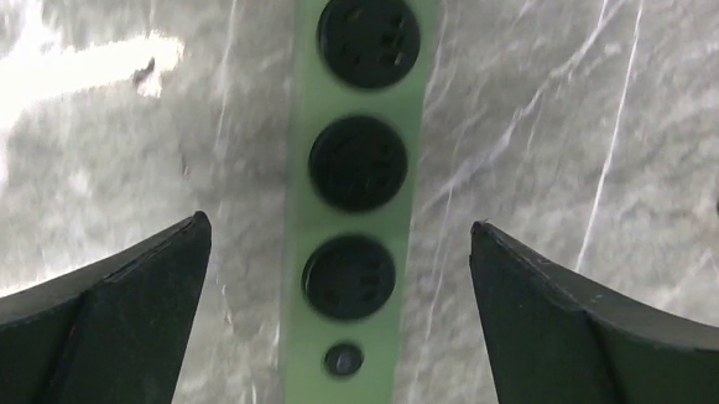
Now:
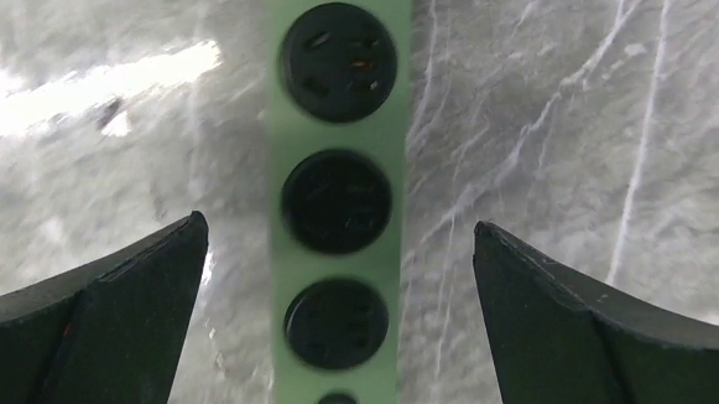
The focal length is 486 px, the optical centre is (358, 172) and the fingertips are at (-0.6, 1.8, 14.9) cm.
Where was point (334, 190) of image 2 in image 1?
[358, 152]
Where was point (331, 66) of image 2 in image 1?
[362, 38]
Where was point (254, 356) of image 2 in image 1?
[262, 312]
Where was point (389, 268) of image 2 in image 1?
[399, 227]
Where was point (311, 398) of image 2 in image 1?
[321, 347]
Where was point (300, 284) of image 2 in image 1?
[320, 238]
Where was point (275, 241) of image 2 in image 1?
[299, 198]
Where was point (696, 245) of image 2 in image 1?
[654, 226]
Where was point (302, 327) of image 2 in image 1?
[319, 279]
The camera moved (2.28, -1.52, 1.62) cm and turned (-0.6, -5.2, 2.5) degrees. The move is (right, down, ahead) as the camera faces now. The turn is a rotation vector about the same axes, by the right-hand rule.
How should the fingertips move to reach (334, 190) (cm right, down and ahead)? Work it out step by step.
In image 1: (358, 152)
Lens distortion: small
With the camera's turn undone = (358, 152) rotated by (0.6, 5.2, -2.5) degrees = (401, 146)
Shift in x = 401 − 334 = 67 px
Pixels from centre = 401 − 358 = 43 px
Depth = (focal length × move right − pixels from centre × move ahead) ÷ shift = (486 × 2.28 − 43 × 1.62) ÷ 67 = (1108.08 − 69.66) ÷ 67 = 1038.42 ÷ 67 = 15.5 cm
Right of the camera = (x − centre x) × depth ÷ focal length = (334 − 358) × 15.5 ÷ 486 = -0.8 cm
Down from the camera = (y − centre y) × depth ÷ focal length = (190 − 172) × 15.5 ÷ 486 = 0.6 cm
Offset = (right, down, depth) − fingertips = (-0.8, 0.6, 15.5) − (-0.6, 1.8, 14.9) = (-0.2, -1.2, 0.6) cm
Between the fingers? maybe
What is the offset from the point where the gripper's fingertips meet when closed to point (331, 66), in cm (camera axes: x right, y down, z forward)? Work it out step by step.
In image 1: (362, 38)
Lens distortion: small
With the camera's turn undone = (362, 38) rotated by (0.6, 5.2, -2.5) degrees = (400, 31)
Shift in x = 400 − 331 = 69 px
Pixels from centre = 400 − 358 = 42 px
Depth = (focal length × move right − pixels from centre × move ahead) ÷ shift = (486 × 2.28 − 42 × 1.62) ÷ 69 = (1108.08 − 68.04) ÷ 69 = 1040.04 ÷ 69 = 15.1 cm
Right of the camera = (x − centre x) × depth ÷ focal length = (331 − 358) × 15.1 ÷ 486 = -0.8 cm
Down from the camera = (y − centre y) × depth ÷ focal length = (66 − 172) × 15.1 ÷ 486 = -3.3 cm
Offset = (right, down, depth) − fingertips = (-0.8, -3.3, 15.1) − (-0.6, 1.8, 14.9) = (-0.2, -5.1, 0.2) cm
Between the fingers? no
